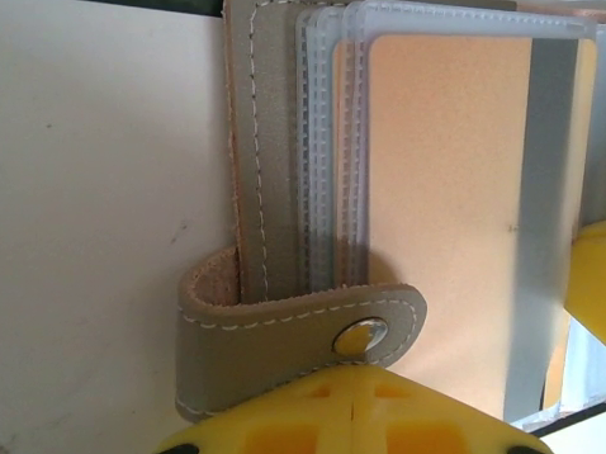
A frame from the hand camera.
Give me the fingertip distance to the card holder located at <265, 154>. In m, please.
0.047 metres from the fingertips.

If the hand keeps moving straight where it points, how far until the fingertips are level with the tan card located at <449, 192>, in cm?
The tan card located at <449, 192> is 1.4 centimetres ahead.

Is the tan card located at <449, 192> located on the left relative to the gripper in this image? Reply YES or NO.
NO

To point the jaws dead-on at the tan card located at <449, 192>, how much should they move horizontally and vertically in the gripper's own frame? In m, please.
The in-plane displacement from the gripper axis to the tan card located at <449, 192> amounts to 0.017 metres to the right and 0.034 metres up.

